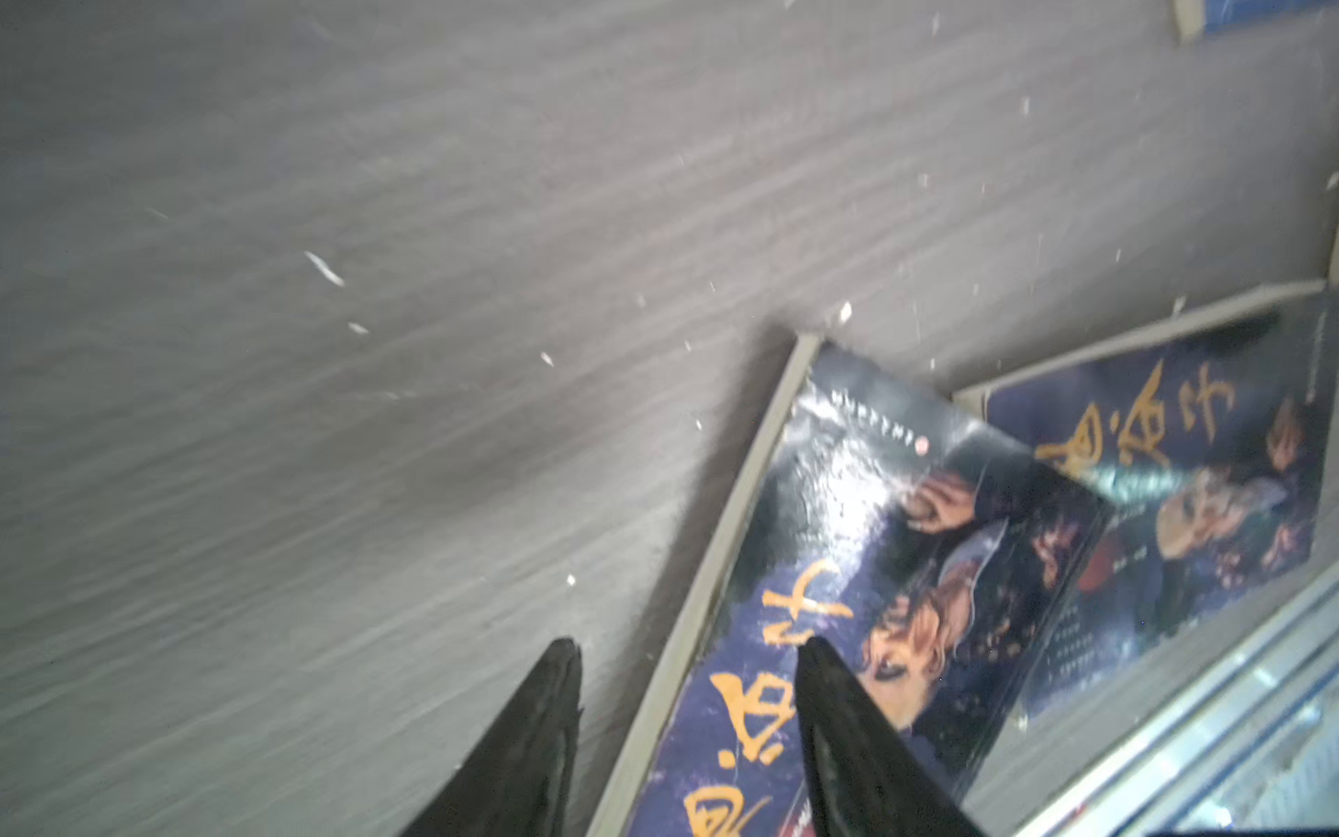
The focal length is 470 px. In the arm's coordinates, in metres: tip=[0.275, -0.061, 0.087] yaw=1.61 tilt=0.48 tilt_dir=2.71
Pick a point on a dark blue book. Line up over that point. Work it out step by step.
Dark blue book: pixel (905, 552)
Spot straight below the gripper: (630, 541)
Gap right in the image ≈ 0.099 m
Gap up in the image ≈ -0.005 m
Image right, in the arm's axes = (cos(yaw), sin(yaw)) = (cos(1.61), sin(1.61)) = (-0.039, 0.999)
Image up, in the arm's axes = (-sin(yaw), cos(yaw)) = (-0.999, -0.039)
Move = gap right * image right + gap up * image up = 0.099 * (-0.039, 0.999) + (-0.005) * (-0.999, -0.039) = (0.001, 0.099) m
New position = tip + move = (0.275, -0.061) + (0.001, 0.099) = (0.276, 0.038) m
Length of the move = sqrt(0.001^2 + 0.099^2) = 0.099 m
Lined up already (within 0.02 m)? 0.099 >= 0.02, so no
